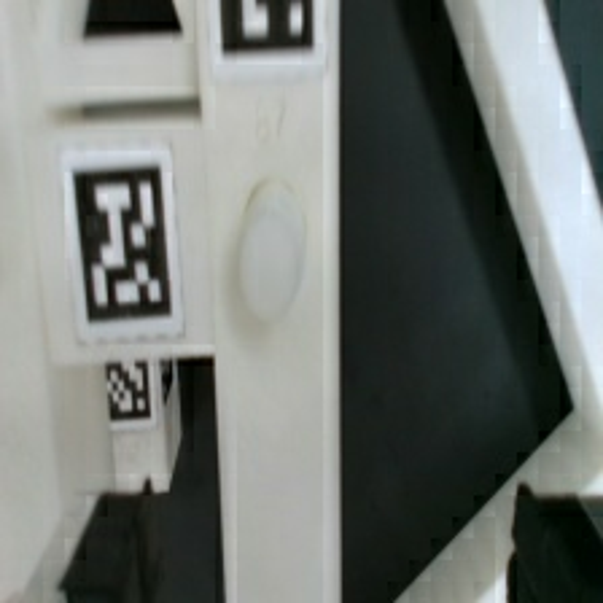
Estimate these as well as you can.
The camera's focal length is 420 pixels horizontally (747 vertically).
If every pixel's x is replaced by the image width minus x, which side of the shallow round boss does the square tag at 119,238 land on, left or right? -> right
In the camera image, which one lacks the other on its right side: the shallow round boss or the square tag at 119,238? -> the shallow round boss
